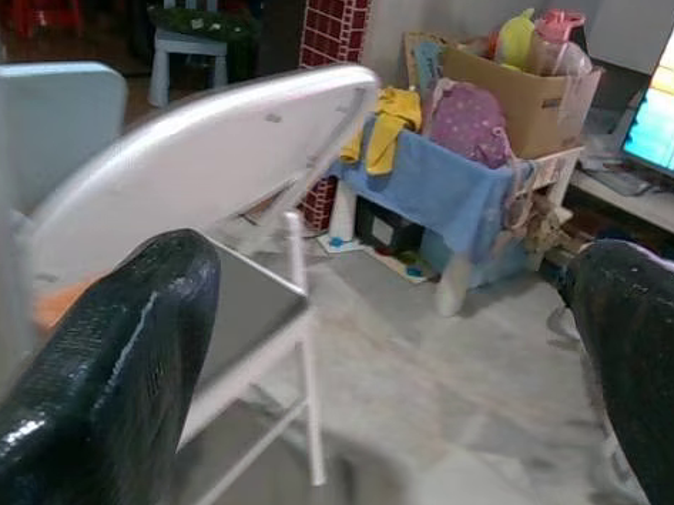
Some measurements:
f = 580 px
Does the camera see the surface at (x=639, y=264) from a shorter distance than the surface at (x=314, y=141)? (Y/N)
Y
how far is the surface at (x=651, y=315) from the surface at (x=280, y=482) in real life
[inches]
39.6 inches
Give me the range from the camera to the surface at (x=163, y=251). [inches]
3.5 inches
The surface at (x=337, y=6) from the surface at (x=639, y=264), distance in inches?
55.4 inches
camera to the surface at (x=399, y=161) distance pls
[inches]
54.0 inches
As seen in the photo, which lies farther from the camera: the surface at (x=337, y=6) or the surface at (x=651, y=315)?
the surface at (x=337, y=6)
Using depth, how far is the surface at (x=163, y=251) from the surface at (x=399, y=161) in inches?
51.7 inches
